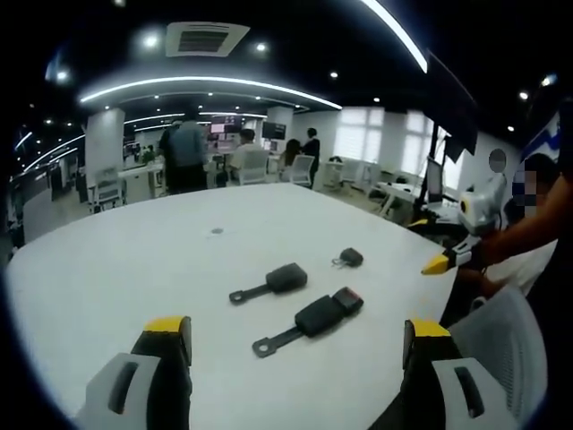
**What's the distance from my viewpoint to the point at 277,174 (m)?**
Approximately 3.630 m.

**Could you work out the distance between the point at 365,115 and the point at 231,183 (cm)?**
Estimated: 443.0 cm.

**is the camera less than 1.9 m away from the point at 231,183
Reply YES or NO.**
NO

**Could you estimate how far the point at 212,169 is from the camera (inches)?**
It's roughly 122.6 in from the lens.

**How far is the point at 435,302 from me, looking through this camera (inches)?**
Estimated at 13.3 in.

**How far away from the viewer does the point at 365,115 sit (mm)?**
Depth: 4618 mm.

